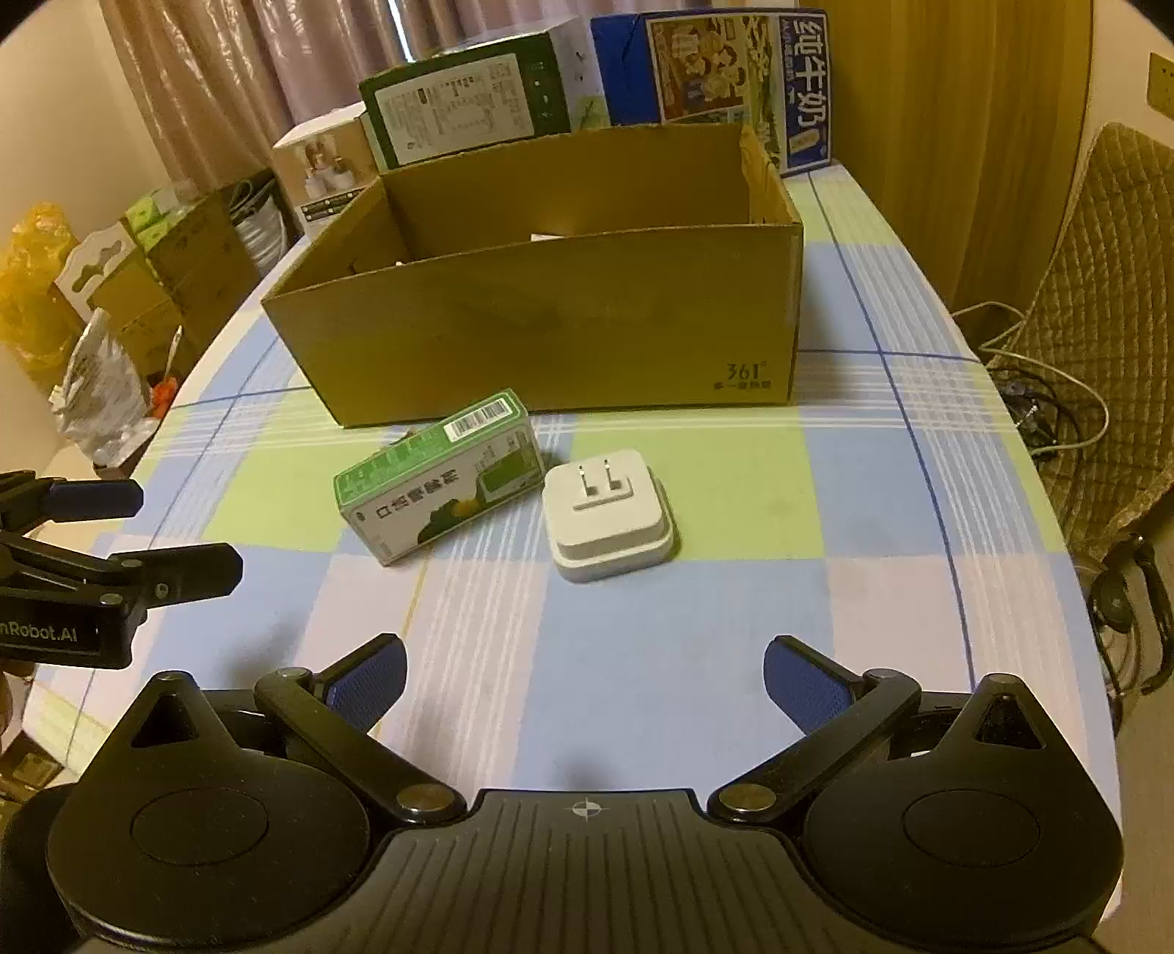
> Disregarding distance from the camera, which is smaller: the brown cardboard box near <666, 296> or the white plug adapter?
the white plug adapter
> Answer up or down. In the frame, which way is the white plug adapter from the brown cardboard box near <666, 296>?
down
